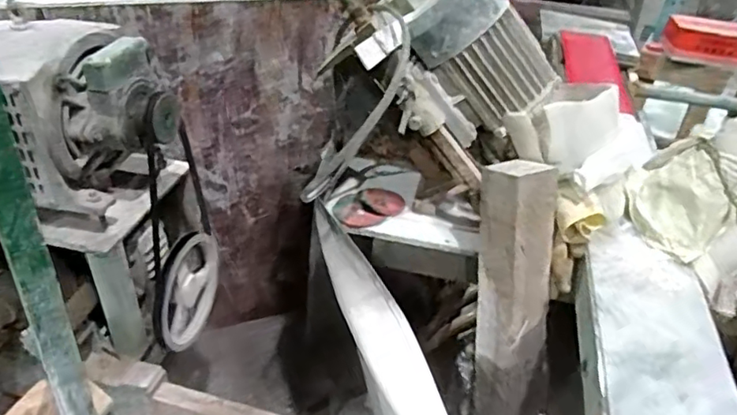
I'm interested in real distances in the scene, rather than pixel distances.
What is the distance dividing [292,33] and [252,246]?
0.58 meters

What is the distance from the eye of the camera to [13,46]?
793 mm

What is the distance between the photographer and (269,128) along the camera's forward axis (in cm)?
132.4

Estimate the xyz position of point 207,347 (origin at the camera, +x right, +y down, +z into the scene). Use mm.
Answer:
(-455, 397, 1655)

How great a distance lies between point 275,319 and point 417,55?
1.07 m

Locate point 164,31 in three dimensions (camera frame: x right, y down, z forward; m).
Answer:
(-0.383, -0.329, 1.096)

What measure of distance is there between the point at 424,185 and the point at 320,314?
0.53m

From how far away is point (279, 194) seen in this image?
1448 millimetres

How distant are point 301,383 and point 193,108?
2.679 feet

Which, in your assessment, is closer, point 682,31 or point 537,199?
point 537,199

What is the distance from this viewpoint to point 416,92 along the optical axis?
0.89 metres

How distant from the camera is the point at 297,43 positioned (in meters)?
1.25

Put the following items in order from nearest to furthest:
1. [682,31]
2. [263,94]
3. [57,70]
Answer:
[57,70]
[263,94]
[682,31]

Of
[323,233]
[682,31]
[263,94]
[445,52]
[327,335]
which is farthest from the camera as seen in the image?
[682,31]

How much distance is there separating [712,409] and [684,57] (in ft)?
5.49

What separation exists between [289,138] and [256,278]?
0.46 metres

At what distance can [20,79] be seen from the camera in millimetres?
739

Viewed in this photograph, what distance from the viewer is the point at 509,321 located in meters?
0.90

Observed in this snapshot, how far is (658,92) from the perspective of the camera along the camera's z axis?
5.865 feet

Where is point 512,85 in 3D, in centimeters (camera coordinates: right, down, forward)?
(21.9, -18.6, 88.9)

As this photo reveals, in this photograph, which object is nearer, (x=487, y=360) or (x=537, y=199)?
(x=537, y=199)

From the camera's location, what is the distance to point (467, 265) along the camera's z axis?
43.44 inches

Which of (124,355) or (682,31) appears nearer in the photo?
(124,355)
